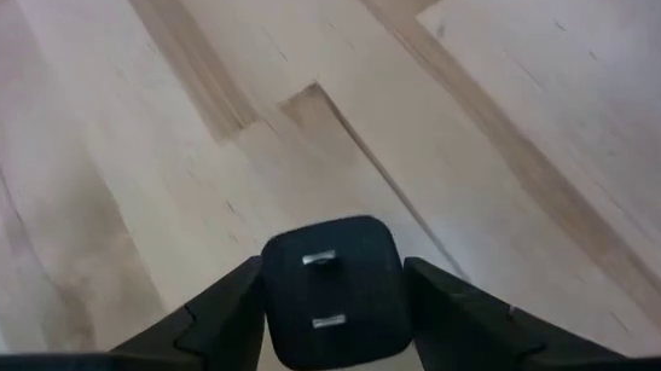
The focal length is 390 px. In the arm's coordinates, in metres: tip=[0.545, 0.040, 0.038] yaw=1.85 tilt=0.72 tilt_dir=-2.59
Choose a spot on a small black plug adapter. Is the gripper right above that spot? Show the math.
Small black plug adapter: pixel (332, 291)
Spot straight below the gripper: (336, 273)
Error right in the image ≈ 0.002 m
Error up in the image ≈ -0.007 m
Image right, in the arm's axes = (cos(yaw), sin(yaw)) = (cos(1.85), sin(1.85)) = (-0.276, 0.961)
Image up, in the arm's axes = (-sin(yaw), cos(yaw)) = (-0.961, -0.276)
Move = error right × image right + error up × image up = 0.002 × (-0.276, 0.961) + (-0.007) × (-0.961, -0.276) = (0.006, 0.004) m
Target = tip + move = (0.545, 0.040) + (0.006, 0.004) = (0.551, 0.044) m
Distance to move = √(0.006² + 0.004²) = 0.007 m
Lined up (within 0.02 m)? 0.007 < 0.02, so yes
